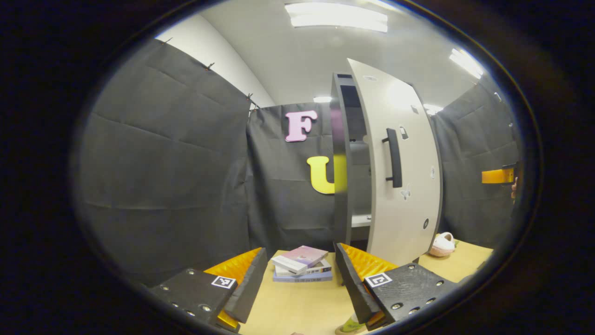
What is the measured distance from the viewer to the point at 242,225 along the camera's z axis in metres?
1.001

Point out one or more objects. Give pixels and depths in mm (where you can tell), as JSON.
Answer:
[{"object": "handle", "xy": [394, 158]}, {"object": "cabinet", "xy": [341, 177]}, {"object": "pale shelf", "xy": [360, 220], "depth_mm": 442}]

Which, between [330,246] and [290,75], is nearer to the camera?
[330,246]

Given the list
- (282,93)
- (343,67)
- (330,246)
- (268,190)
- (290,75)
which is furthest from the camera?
(282,93)

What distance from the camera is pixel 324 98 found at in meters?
2.923

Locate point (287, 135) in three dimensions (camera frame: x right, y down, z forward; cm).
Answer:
(-8.3, -32.3, 124.8)

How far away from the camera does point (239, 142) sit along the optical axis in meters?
1.156

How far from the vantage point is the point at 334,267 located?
571 millimetres

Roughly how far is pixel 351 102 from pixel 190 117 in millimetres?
944

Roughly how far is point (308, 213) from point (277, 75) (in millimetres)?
2778

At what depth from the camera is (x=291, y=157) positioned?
3.863 feet

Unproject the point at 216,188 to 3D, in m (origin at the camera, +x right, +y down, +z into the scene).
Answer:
(-0.525, 0.148, 0.863)

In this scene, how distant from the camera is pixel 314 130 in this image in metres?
1.231

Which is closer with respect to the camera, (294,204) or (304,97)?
(294,204)

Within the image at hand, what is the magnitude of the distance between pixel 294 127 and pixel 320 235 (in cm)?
102.5

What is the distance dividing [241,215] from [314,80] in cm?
286.7

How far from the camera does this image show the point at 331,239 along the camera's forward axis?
92.9cm

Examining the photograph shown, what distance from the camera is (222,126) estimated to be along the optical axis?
97.0cm
